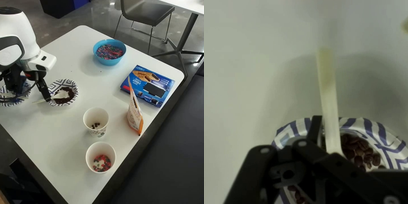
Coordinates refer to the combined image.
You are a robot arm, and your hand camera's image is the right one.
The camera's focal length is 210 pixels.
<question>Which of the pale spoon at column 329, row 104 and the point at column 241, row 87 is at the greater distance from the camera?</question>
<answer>The point at column 241, row 87.</answer>
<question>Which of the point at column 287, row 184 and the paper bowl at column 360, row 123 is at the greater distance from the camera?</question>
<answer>The paper bowl at column 360, row 123.</answer>
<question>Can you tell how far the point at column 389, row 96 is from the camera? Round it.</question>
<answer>The camera is 17cm from the point at column 389, row 96.</answer>
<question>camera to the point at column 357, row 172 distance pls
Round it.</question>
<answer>Maybe 8cm.</answer>
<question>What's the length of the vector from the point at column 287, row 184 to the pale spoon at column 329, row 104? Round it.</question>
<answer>Somewhere around 6cm.</answer>
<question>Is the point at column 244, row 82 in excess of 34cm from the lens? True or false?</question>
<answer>False.</answer>
